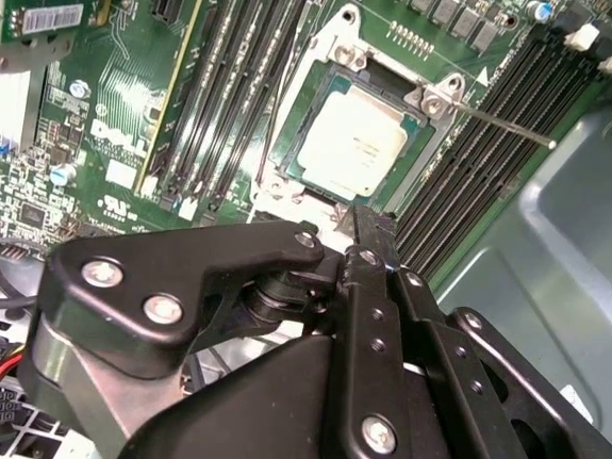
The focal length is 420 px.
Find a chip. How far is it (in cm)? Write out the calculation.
Location: (356, 137)
Opposite edges: (326, 189), (378, 100)
Span in pixels = √((378 − 326)² + (189 − 100)²) = 103 px
Real span ≈ 4.9 cm
Distance from the camera = focal length × real span ÷ span in pixels = 420 × 4.9 ÷ 103 = 20.0 cm
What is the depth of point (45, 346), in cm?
6.9
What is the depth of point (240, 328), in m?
0.106
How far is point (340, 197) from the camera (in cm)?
21.5
